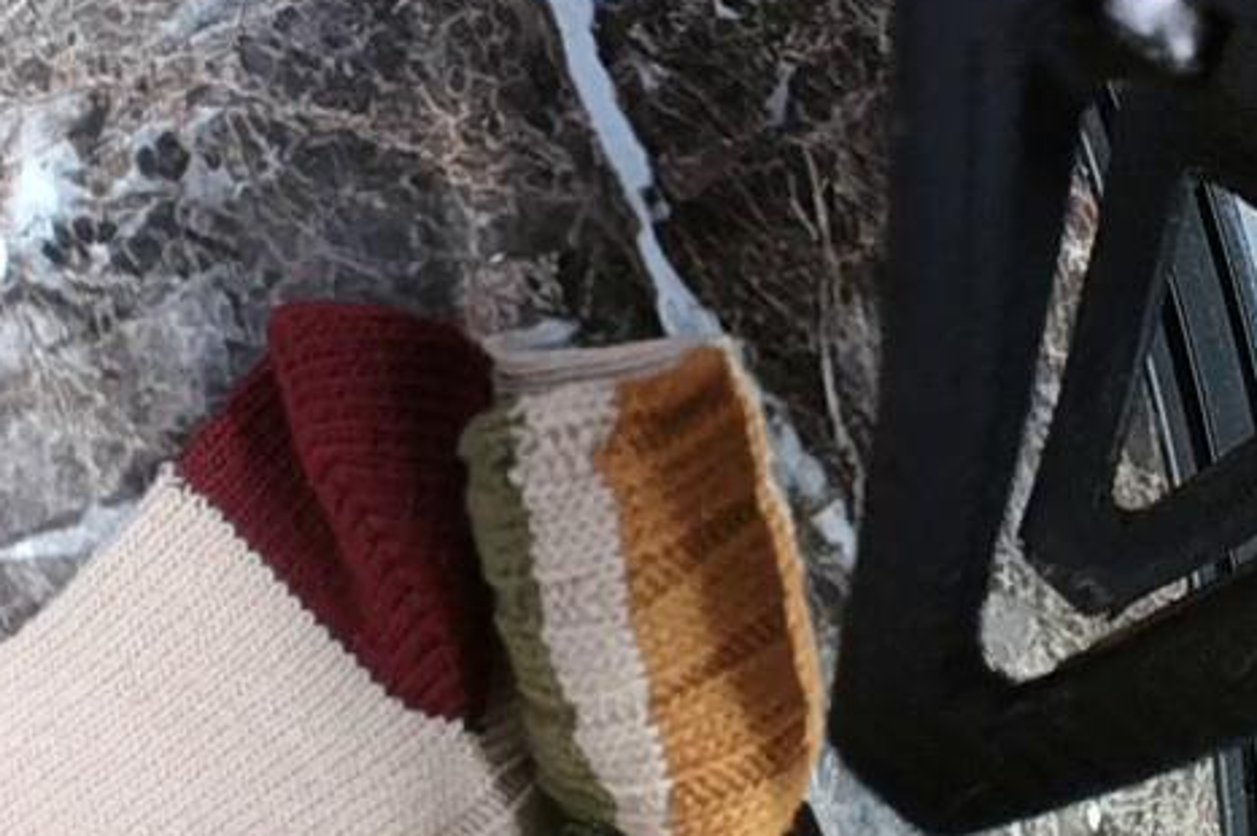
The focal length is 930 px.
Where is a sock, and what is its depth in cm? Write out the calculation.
Position in the image: (629, 516)
Edge pixels: (520, 700), (809, 631)
Apparent span = sqrt((809 - 520)^2 + (700 - 631)^2) = 297 px
Actual span: about 2.9 cm
Distance = focal length * actual span / apparent span = 930 * 2.9 / 297 = 9.1 cm
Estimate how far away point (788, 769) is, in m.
0.082
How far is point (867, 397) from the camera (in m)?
0.130
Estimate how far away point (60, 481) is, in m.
0.079
